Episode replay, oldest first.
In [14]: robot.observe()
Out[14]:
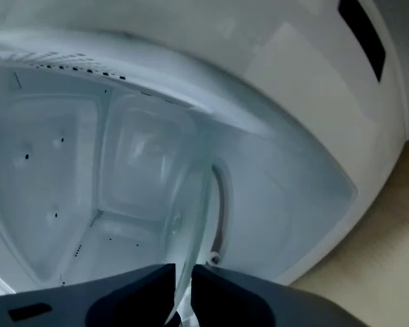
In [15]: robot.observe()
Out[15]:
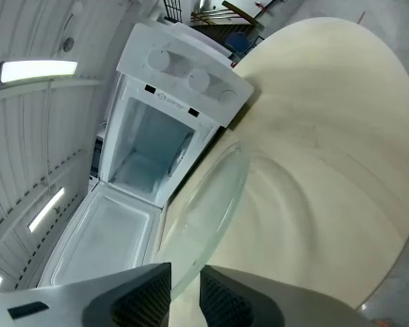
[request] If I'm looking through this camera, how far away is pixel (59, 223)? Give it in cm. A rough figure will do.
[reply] 252
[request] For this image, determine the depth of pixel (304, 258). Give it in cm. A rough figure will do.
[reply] 8
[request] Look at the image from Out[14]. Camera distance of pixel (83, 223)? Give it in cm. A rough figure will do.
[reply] 22
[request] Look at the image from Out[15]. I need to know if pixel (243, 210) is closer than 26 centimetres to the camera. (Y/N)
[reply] Y
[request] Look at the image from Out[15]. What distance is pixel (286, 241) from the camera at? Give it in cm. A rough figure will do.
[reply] 10
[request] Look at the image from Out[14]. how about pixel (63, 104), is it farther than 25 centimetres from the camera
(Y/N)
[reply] N
